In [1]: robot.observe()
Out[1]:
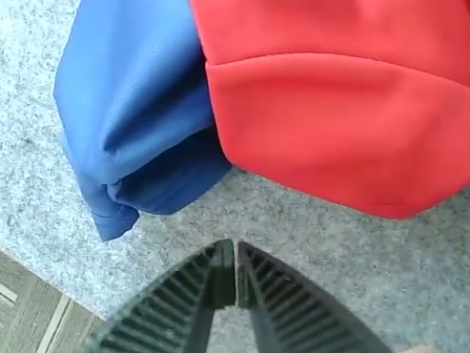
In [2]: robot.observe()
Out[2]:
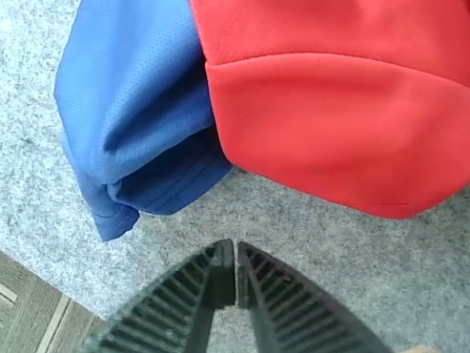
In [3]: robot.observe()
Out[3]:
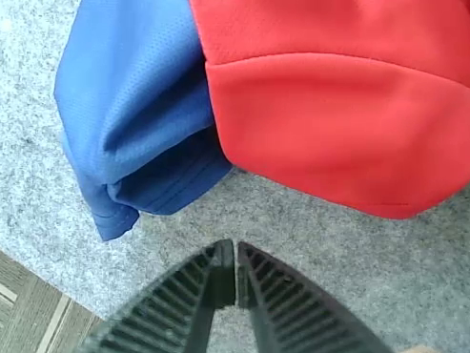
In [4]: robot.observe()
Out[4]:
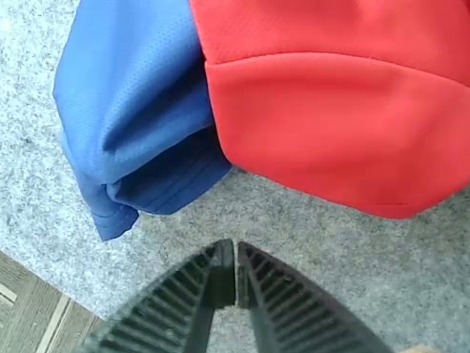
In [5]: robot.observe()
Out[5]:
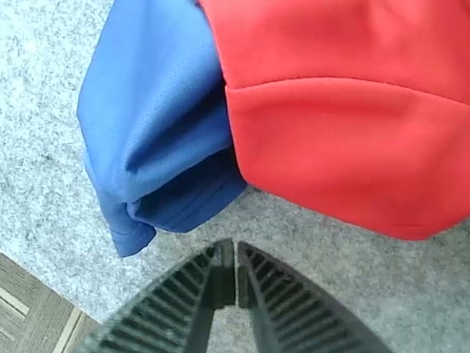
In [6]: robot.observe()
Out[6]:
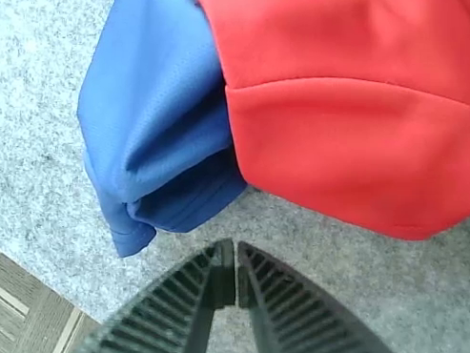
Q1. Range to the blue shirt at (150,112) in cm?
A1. roughly 14.9 centimetres

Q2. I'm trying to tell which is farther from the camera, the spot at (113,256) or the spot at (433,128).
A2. the spot at (113,256)

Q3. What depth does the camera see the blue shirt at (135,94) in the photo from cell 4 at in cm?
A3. roughly 14.4 centimetres

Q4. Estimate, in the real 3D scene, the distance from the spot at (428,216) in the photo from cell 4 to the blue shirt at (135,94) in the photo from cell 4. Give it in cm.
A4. roughly 15.8 centimetres

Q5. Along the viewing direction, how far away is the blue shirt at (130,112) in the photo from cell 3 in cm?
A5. roughly 14.5 centimetres

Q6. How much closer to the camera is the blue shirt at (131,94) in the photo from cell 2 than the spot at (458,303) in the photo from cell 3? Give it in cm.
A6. 6.8 centimetres

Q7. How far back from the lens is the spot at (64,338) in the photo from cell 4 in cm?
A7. roughly 109.3 centimetres

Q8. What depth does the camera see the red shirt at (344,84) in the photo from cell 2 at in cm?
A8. roughly 14.6 centimetres

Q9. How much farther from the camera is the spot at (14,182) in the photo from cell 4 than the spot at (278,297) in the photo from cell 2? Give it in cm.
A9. 19.6 centimetres

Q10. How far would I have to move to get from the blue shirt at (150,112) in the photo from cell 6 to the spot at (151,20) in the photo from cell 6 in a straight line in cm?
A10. roughly 4.5 centimetres

